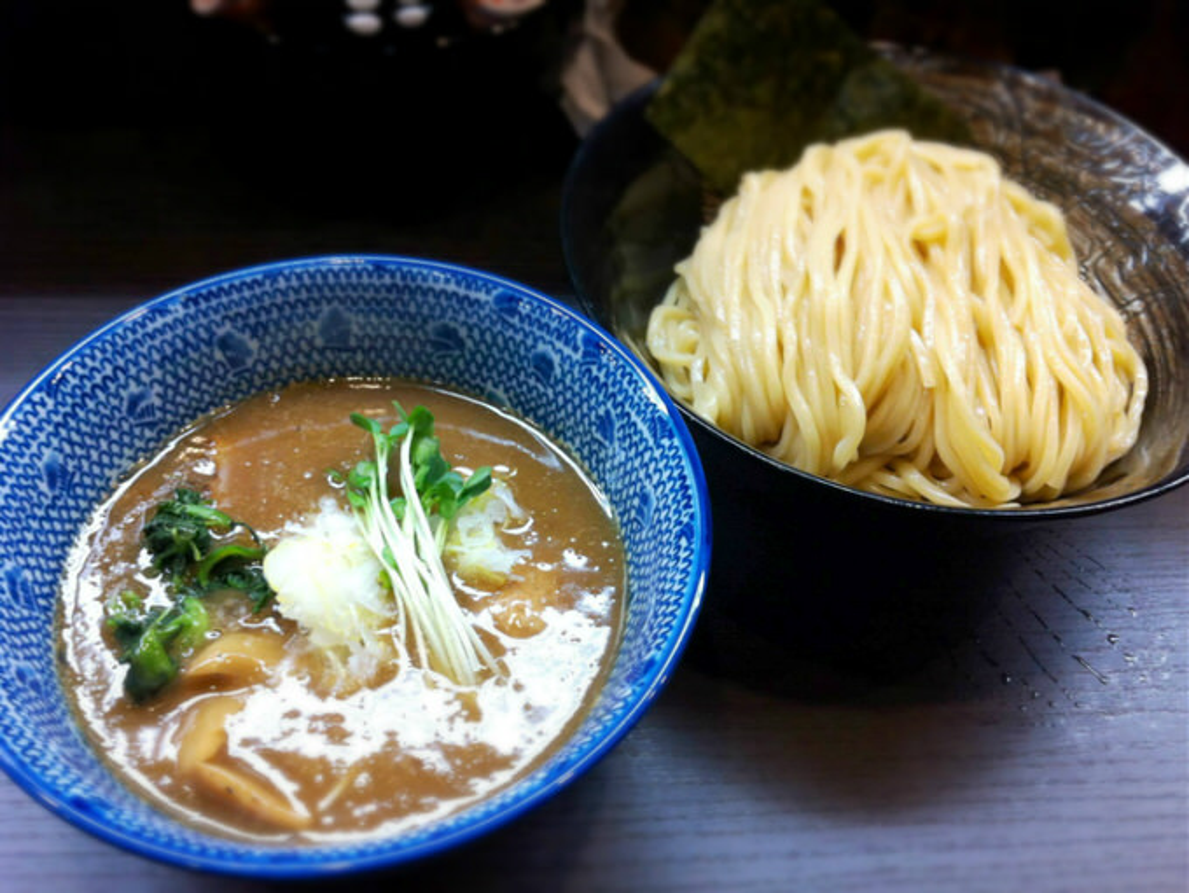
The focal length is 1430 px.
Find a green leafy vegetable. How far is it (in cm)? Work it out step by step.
Pixel: (418, 539)
Endpoints: (394, 402), (457, 682)
Apparent size = sqrt((457 - 394)^2 + (682 - 402)^2) = 287 px
Actual size ≈ 6.3 cm
Depth = focal length * actual size / apparent size = 1430 * 6.3 / 287 = 31.4 cm
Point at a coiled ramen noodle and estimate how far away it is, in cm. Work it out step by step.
Pixel: (903, 327)
Endpoints: (679, 264), (1140, 401)
Apparent size = sqrt((1140 - 679)^2 + (401 - 264)^2) = 481 px
Actual size ≈ 12.8 cm
Depth = focal length * actual size / apparent size = 1430 * 12.8 / 481 = 38.1 cm
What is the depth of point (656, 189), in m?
0.439
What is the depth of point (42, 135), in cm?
49.4
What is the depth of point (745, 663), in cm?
34.2
